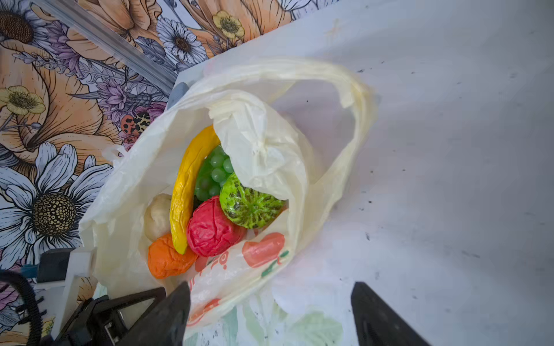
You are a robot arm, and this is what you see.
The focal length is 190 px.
How far do I shift left or right to line up with the plastic bag at column 270, row 143? Use a full sentence. The lateral shift required before the jaws line up with the plastic bag at column 270, row 143 is 0.1 cm right.
Gripper-frame vertical error to the plastic bag at column 270, row 143? Use a full sentence. The gripper's vertical error to the plastic bag at column 270, row 143, expressed in its own frame, is 4.8 cm up.
How far must you still advance to be level with the plastic bag at column 270, row 143? Use a full sentence. The approach-axis offset between the TCP and the plastic bag at column 270, row 143 is 7.7 cm.
